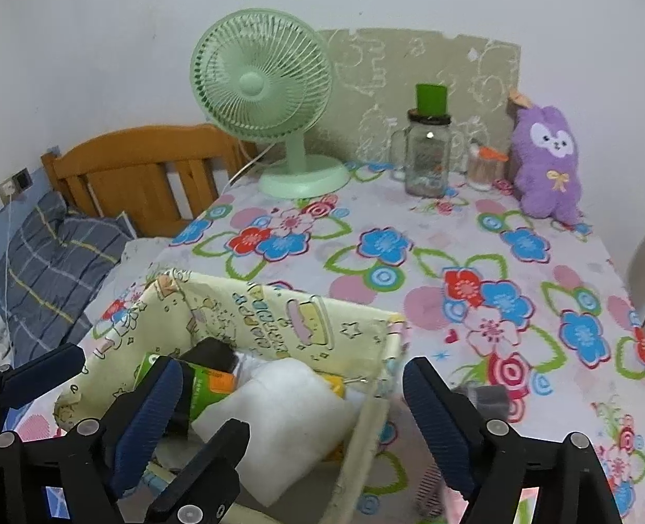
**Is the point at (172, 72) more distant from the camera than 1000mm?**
no

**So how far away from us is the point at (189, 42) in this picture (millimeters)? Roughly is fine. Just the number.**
566

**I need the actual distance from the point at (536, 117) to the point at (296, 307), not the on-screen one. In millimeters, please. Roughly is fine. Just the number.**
553

